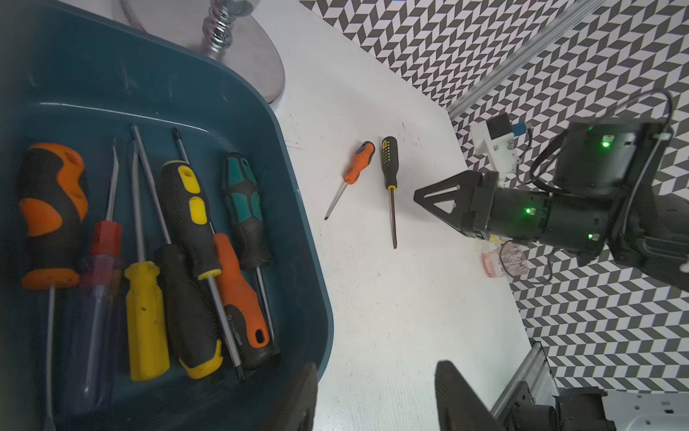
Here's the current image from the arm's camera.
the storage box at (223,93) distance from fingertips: 22.6 centimetres
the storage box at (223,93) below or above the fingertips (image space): above
